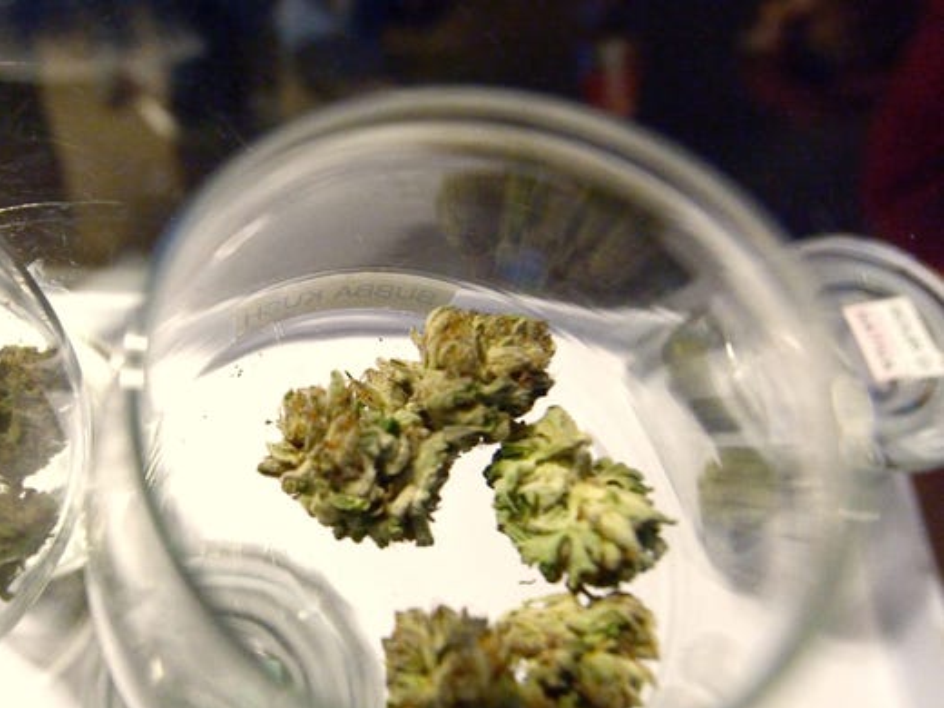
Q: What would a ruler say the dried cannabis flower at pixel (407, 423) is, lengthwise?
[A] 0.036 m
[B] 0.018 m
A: [A] 0.036 m
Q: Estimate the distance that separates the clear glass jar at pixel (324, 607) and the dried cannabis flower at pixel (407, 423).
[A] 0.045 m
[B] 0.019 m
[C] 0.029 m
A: [C] 0.029 m
